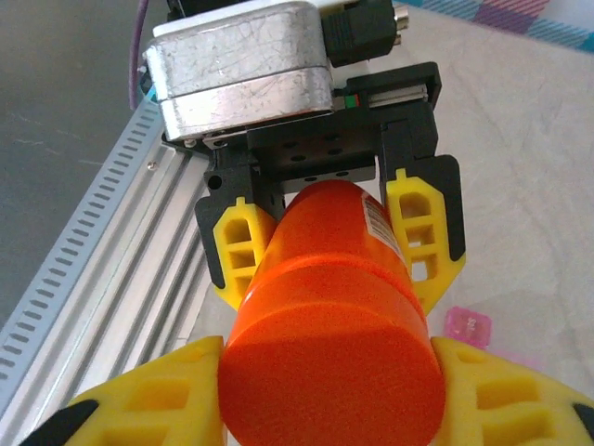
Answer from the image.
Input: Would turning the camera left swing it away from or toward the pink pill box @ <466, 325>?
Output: away from
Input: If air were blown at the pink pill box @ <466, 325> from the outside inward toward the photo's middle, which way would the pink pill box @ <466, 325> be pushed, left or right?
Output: left
